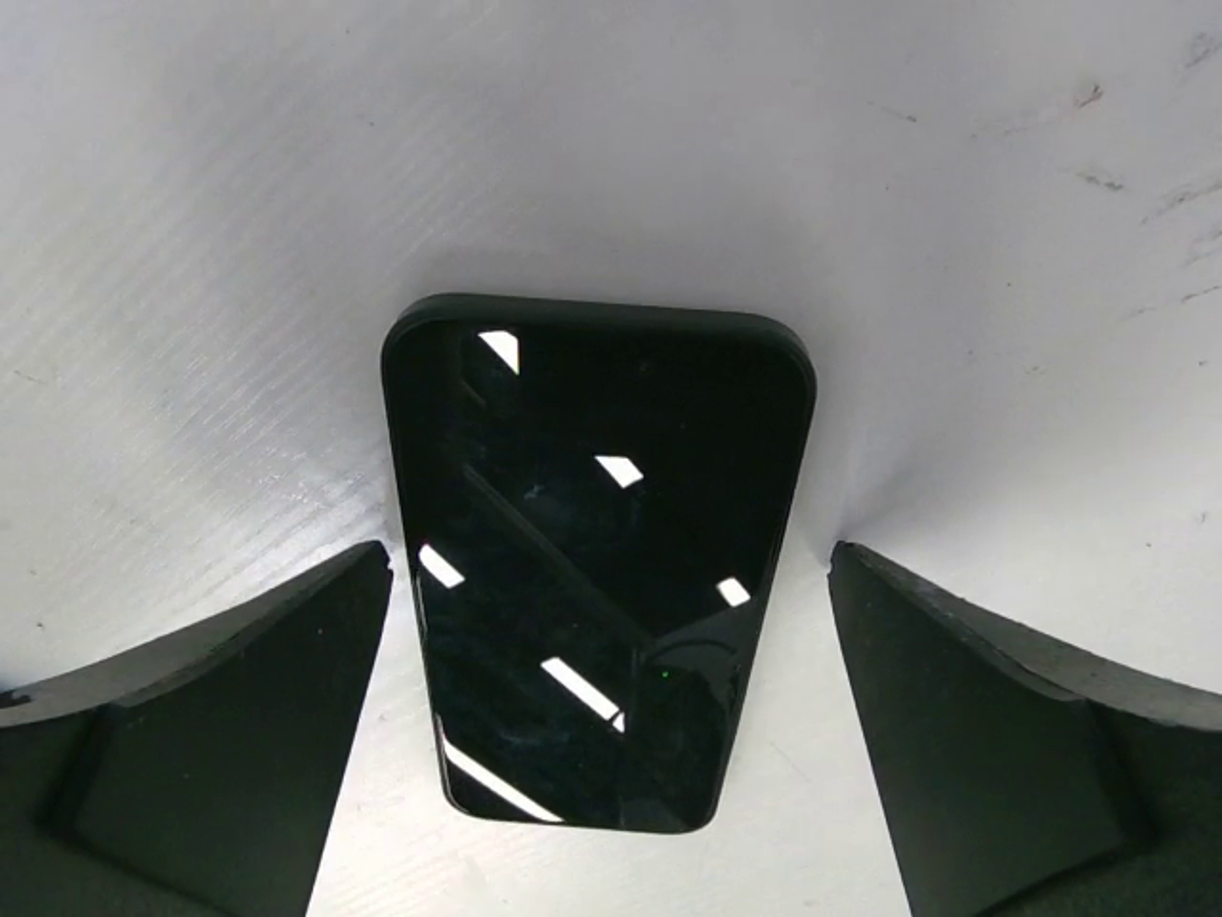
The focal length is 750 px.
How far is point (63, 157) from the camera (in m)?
0.113
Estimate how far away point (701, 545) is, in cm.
14.0
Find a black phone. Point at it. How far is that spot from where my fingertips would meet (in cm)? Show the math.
Where the fingertips would meet: at (605, 557), depth ≈ 14.9 cm
Black phone: at (600, 457), depth ≈ 13.1 cm
Forward = object depth - fingertip depth = 13.1 - 14.9 = -1.8 cm
Right of the fingertips ≈ -0.1 cm
Down from the fingertips ≈ -1.9 cm
Straight-line distance = √(forward² + right² + down²) = √((-1.8)² + (-0.1)² + (-1.9)²) = 2.6 cm
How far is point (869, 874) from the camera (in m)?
0.213
